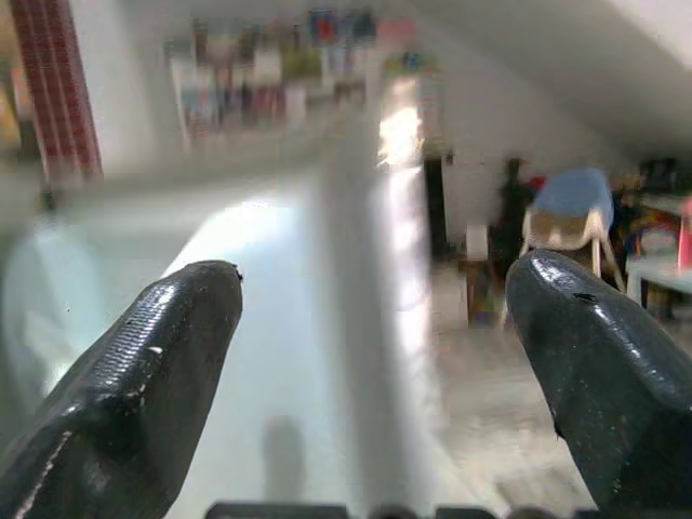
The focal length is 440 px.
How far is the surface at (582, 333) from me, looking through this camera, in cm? Around 7.3 centimetres
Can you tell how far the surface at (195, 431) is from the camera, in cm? Around 7.9 centimetres
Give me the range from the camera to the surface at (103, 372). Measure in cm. Around 6.2 centimetres
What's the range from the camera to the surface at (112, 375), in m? Around 0.062 metres
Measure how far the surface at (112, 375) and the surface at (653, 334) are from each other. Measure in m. Around 0.079 metres
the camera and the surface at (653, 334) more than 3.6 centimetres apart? Yes
